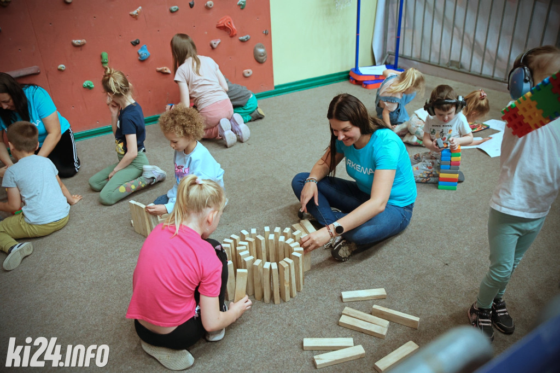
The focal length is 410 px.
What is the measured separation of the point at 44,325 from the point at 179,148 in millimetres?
1211

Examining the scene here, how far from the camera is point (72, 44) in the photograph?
13.6ft

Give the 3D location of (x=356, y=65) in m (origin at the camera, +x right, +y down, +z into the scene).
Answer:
(1.08, -1.71, 5.81)

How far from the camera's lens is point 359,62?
19.8 feet

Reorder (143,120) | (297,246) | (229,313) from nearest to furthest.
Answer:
(229,313), (297,246), (143,120)

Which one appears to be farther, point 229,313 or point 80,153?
point 80,153

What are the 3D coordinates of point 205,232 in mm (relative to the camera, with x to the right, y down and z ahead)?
(-324, 201, 1789)

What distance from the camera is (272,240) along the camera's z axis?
2289 mm

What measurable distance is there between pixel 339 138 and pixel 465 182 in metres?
1.51

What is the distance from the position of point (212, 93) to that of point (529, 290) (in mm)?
3216

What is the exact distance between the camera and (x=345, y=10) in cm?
552

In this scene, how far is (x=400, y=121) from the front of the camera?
4156 millimetres

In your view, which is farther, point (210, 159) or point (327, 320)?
point (210, 159)

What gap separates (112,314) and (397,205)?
1.74 m

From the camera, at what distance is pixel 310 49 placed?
551 centimetres

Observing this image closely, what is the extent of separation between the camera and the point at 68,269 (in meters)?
2.53

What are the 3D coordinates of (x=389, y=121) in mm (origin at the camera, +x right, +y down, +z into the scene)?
(1055, -632, 3982)

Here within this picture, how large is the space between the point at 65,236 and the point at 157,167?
95 cm

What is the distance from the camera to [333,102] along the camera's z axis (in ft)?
7.49

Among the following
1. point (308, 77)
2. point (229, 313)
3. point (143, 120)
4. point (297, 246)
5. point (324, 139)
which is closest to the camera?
point (229, 313)

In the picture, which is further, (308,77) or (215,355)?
(308,77)

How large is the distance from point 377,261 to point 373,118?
0.84 metres

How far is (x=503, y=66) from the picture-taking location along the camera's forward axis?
505cm
